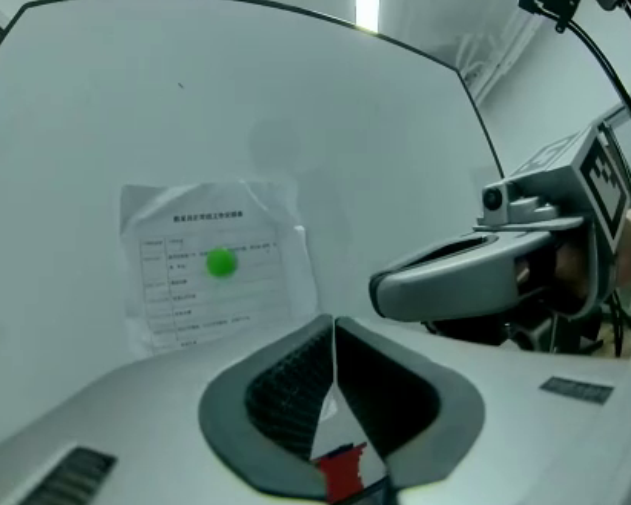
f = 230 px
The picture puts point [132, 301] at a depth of 8 inches.
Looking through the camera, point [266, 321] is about 10 inches away.
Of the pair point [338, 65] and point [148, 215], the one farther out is point [338, 65].
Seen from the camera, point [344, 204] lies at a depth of 12 inches.
